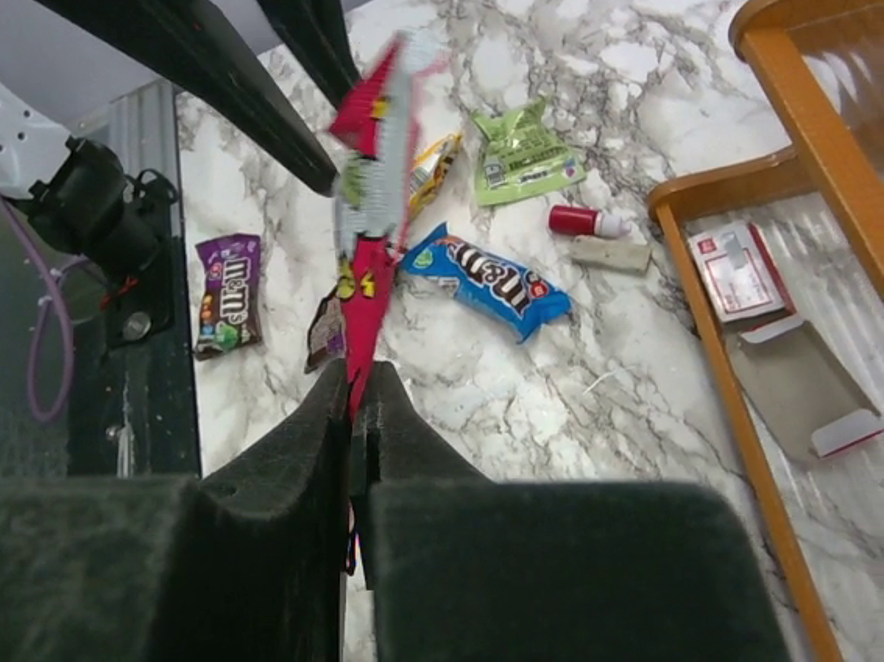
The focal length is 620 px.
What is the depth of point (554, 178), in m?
0.503
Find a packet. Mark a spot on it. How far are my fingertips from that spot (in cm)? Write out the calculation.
Where the fingertips would meet: pixel (359, 369), depth: about 14.9 cm
Packet: pixel (529, 162), depth: about 50.8 cm
Ahead = object depth - fingertip depth = 50.8 - 14.9 = 35.9 cm
Right of the fingertips: about 12.4 cm
Down from the fingertips: about -12.7 cm
Straight-line distance = sqrt(ahead^2 + right^2 + down^2) = sqrt(35.9^2 + 12.4^2 + (-12.7)^2) = 40.0 cm
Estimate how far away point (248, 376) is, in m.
0.506
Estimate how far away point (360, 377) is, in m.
0.123
